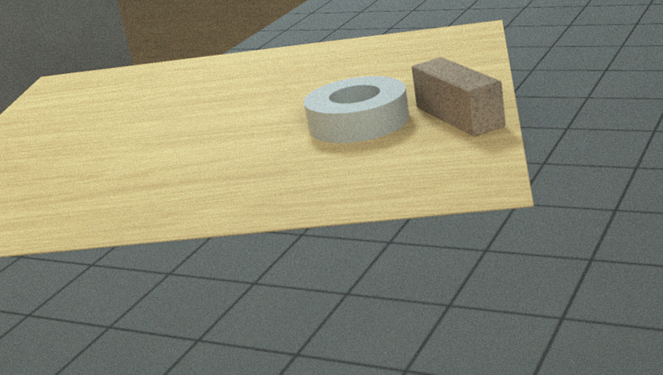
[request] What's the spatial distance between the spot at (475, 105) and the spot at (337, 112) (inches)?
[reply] ~3 inches
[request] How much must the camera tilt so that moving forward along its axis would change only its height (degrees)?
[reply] ~66 degrees
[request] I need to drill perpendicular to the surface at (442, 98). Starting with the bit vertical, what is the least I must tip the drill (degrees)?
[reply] ~90 degrees
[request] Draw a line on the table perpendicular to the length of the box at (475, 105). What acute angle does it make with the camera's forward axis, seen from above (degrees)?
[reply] ~65 degrees
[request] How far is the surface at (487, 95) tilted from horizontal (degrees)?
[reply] ~90 degrees
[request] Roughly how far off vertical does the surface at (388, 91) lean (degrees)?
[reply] ~90 degrees
